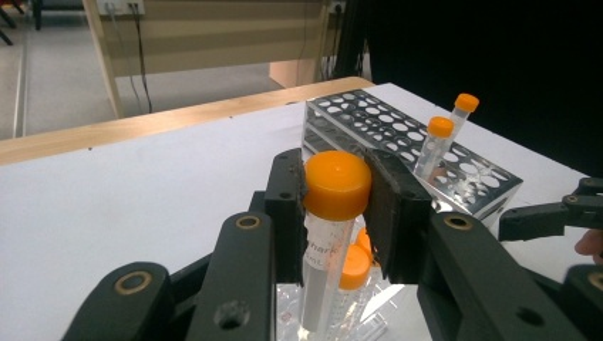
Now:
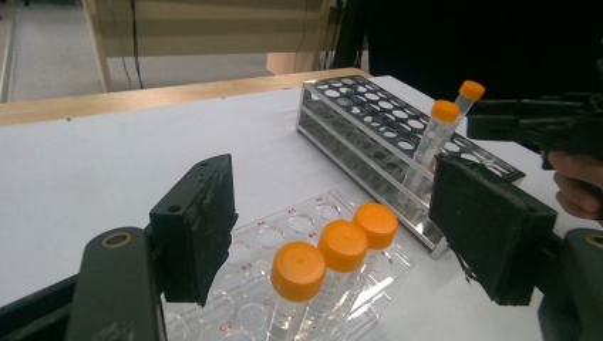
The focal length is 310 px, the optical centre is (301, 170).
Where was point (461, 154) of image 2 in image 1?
[460, 164]
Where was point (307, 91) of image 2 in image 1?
[310, 109]
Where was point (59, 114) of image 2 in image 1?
[80, 143]
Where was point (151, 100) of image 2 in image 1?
[163, 123]
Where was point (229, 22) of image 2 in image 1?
[231, 35]
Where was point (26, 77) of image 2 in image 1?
[39, 100]
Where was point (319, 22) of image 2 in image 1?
[319, 28]
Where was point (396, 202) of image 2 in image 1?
hidden
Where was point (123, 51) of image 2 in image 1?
[130, 71]
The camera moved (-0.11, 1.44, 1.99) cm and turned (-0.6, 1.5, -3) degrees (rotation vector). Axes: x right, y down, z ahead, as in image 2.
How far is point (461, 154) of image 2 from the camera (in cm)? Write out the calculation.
Match in image 1: (460, 164)
Lens distortion: small
Without the rotation = (460, 164) rotated by (0.6, -1.5, 3) degrees = (450, 169)
Shift in y = 169 - 154 = 15 px
Pixels from centre = 169 - 170 = -1 px
Depth = (focal length · move down - pixels from centre · move ahead) / shift = (310 · 1.44 - (-1) · 1.99) / 15 = (446.4 - (-1.99)) / 15 = 448.39 / 15 = 29.9 cm
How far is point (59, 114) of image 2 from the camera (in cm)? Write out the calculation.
Match in image 1: (80, 143)
Lens distortion: small
Without the rotation = (80, 143) rotated by (0.6, -1.5, 3) degrees = (69, 127)
Shift in y = 127 - 114 = 13 px
Pixels from centre = 127 - 170 = -43 px
Depth = (focal length · move down - pixels from centre · move ahead) / shift = (310 · 1.44 - (-43) · 1.99) / 13 = (446.4 - (-85.57)) / 13 = 531.97 / 13 = 40.9 cm
